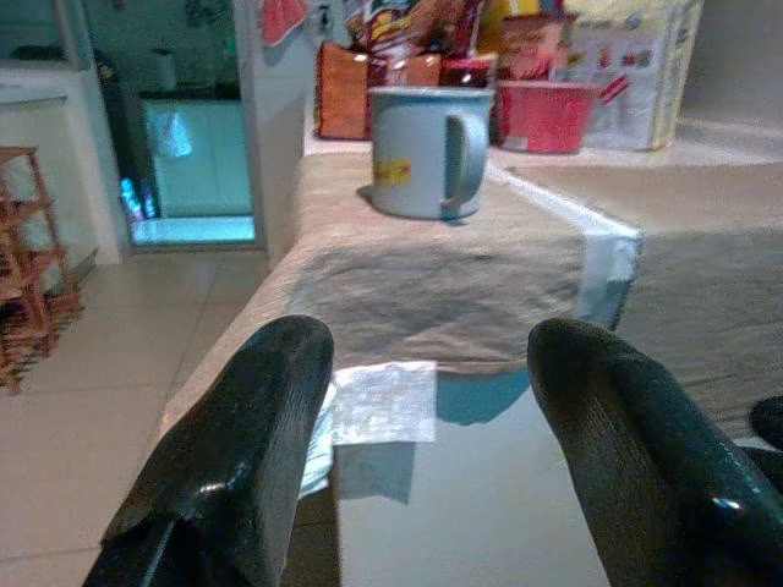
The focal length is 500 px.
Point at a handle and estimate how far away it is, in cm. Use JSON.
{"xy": [469, 125], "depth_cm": 29.0}
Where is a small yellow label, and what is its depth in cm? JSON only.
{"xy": [393, 171], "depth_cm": 32.8}
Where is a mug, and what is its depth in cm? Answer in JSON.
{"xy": [431, 140], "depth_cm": 30.8}
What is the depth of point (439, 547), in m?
0.460
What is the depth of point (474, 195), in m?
0.310
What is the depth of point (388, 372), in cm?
33.3
